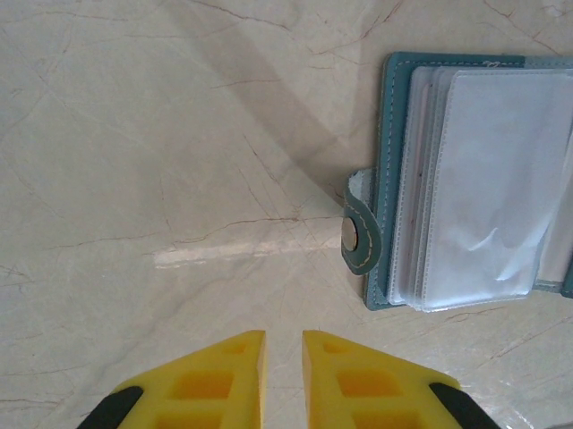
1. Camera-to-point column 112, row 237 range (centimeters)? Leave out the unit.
13
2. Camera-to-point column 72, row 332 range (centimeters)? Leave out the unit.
13
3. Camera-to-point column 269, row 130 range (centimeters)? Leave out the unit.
13
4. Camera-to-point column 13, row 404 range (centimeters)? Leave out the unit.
14
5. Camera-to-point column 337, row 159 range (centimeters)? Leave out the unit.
13
